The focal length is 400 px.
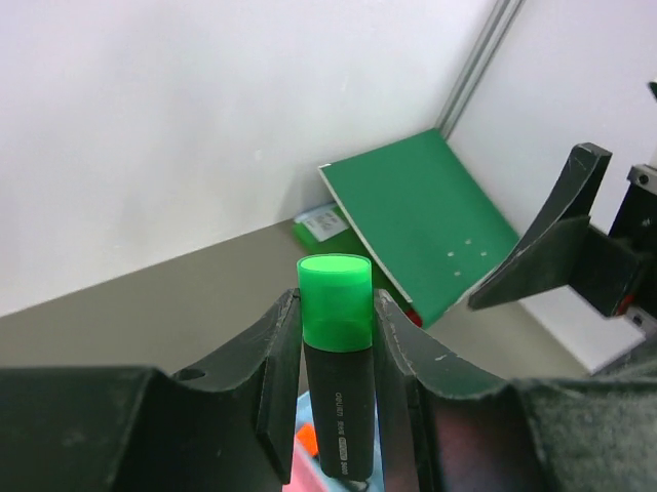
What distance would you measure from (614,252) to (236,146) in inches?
17.58

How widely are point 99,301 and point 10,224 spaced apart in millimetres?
161

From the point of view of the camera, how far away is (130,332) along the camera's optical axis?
0.535 meters

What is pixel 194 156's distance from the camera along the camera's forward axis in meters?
0.509

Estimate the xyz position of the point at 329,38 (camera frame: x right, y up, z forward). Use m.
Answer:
(-0.006, 0.262, 0.501)

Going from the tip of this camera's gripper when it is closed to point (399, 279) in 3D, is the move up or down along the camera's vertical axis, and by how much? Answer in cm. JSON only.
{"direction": "down", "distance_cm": 2.9}

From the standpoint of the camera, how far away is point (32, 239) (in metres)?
0.454

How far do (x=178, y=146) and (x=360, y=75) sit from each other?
0.921 ft

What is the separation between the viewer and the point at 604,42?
0.574 meters

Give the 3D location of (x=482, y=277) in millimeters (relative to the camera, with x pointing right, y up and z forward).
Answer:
(251, -51, 672)

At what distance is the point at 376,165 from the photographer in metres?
0.682

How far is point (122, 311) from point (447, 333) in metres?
0.498

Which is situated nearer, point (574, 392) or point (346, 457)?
point (574, 392)

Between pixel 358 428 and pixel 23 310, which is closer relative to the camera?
pixel 358 428

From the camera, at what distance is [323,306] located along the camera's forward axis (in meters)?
0.135

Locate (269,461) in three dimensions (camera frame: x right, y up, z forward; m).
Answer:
(-0.012, -0.040, 0.074)

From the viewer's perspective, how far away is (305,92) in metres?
0.543

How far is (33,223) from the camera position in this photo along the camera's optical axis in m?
0.441

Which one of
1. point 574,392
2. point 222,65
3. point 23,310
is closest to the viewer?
point 574,392

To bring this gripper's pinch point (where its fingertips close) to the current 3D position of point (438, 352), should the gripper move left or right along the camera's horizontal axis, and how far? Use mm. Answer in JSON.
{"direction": "right", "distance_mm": 22}

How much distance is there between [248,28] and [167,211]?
0.262 meters

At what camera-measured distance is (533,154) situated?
0.705 m

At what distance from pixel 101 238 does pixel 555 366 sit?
736 millimetres

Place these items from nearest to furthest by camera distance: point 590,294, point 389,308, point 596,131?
point 389,308
point 590,294
point 596,131

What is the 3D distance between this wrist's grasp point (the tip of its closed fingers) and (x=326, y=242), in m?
0.556

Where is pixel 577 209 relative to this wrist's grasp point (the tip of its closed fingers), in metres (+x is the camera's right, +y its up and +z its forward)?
(0.150, 0.042, 0.097)

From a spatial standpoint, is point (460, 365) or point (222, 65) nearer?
point (460, 365)
